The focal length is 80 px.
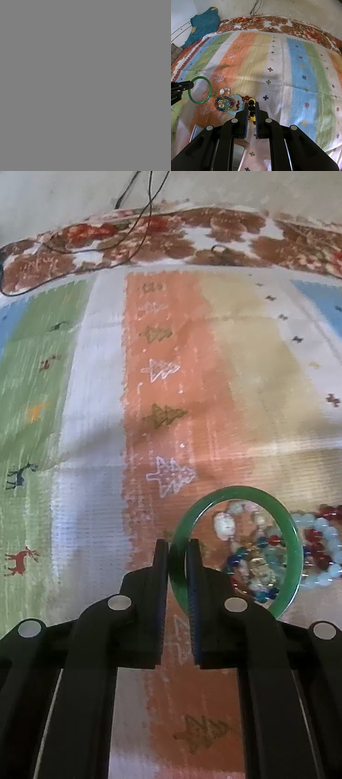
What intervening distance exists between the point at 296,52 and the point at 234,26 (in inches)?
23.07

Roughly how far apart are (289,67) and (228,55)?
11.40 inches

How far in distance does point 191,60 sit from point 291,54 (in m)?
0.595

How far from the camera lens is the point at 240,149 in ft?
0.399

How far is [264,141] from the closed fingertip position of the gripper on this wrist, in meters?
0.124

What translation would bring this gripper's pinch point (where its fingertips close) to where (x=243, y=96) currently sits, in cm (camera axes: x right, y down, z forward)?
(-3.6, -0.1, 12.2)

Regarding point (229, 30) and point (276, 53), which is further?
point (229, 30)

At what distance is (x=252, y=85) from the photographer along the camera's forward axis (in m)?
0.269

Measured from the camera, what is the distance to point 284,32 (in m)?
0.490

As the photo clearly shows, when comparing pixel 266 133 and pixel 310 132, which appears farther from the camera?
pixel 310 132

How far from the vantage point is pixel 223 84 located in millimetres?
279

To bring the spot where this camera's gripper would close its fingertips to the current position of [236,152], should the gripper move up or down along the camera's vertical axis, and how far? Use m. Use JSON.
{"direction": "down", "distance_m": 0.097}

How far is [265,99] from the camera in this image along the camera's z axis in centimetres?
24.2

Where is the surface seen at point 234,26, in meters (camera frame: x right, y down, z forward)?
(-0.196, -0.543, 0.575)

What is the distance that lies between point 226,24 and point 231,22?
0.053m

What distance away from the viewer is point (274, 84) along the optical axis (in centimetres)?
26.7

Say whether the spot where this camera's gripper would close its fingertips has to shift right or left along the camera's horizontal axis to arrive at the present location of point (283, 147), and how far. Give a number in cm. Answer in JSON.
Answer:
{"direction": "right", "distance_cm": 2.4}

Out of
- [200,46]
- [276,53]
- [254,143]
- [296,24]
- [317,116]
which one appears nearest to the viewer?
[254,143]

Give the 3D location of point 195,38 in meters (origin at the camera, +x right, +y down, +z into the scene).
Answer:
(-0.589, -0.463, 0.523)

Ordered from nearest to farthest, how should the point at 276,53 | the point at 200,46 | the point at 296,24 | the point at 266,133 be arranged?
1. the point at 266,133
2. the point at 276,53
3. the point at 200,46
4. the point at 296,24

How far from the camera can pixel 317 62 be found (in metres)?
0.330

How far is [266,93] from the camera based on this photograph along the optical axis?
0.825ft

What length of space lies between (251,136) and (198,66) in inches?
16.07

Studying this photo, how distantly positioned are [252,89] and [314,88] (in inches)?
9.27

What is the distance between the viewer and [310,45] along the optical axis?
1.365 feet

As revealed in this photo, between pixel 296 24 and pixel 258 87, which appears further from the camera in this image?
pixel 296 24

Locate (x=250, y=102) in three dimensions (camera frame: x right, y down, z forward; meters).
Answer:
(-0.009, 0.028, 0.132)
